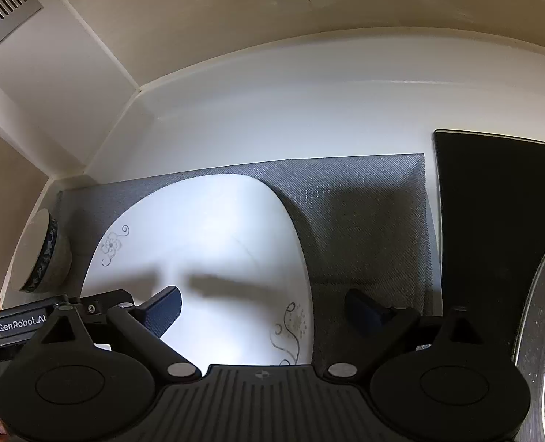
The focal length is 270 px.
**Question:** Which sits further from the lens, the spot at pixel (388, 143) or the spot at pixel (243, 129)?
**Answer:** the spot at pixel (243, 129)

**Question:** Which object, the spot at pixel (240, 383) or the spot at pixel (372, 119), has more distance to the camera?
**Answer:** the spot at pixel (372, 119)

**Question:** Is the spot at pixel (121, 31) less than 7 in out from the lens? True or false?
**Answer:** false

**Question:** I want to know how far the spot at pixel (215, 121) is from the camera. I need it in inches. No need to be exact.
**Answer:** roughly 12 in

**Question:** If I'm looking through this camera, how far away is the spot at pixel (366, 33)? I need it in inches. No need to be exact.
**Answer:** roughly 8 in

